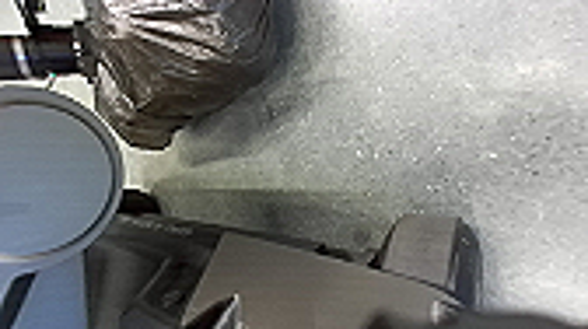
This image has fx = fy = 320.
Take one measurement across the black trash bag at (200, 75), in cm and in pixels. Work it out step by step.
Real size ≈ 20.9 cm
Endpoints: (96, 75), (264, 75)
Apparent size = 264 - 96 = 168 px
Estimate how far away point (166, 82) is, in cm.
36.5
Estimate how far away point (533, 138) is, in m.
0.292
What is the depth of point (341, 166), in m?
0.406
